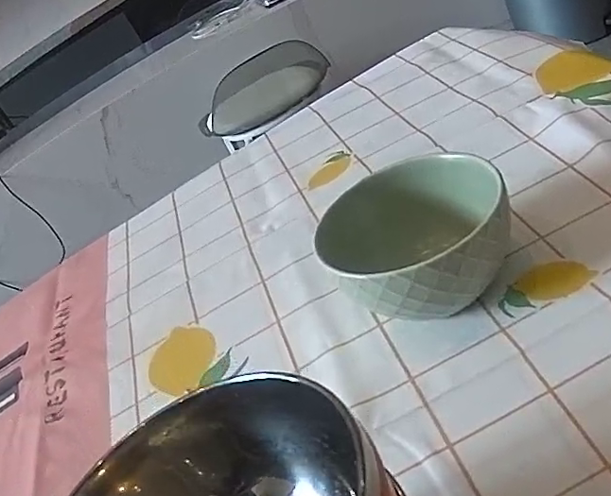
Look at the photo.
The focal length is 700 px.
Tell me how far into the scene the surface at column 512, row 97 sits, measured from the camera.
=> 18.7 inches
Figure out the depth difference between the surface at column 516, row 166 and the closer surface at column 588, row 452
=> 6.8 inches
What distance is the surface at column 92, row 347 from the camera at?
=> 18.3 inches
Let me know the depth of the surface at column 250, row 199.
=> 20.7 inches
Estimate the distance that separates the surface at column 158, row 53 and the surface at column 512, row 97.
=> 50.7 inches
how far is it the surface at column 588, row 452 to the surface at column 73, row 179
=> 56.8 inches
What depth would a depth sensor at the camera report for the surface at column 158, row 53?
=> 63.5 inches
